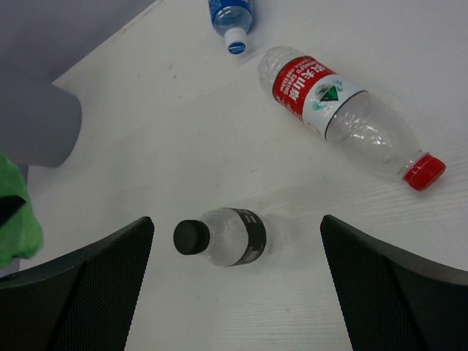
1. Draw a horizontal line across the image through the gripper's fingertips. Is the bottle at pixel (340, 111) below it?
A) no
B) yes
A)
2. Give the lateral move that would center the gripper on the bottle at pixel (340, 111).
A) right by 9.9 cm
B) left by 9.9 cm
A)
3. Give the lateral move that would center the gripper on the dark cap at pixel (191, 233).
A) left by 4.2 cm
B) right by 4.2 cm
A)
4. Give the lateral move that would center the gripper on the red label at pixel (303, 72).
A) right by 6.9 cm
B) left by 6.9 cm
A)
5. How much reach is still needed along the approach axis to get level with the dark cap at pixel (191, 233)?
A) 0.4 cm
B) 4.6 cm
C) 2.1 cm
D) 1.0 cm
B)
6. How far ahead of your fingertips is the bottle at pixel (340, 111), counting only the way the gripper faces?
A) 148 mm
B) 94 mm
A)
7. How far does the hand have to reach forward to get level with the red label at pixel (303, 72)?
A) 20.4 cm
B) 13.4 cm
A)
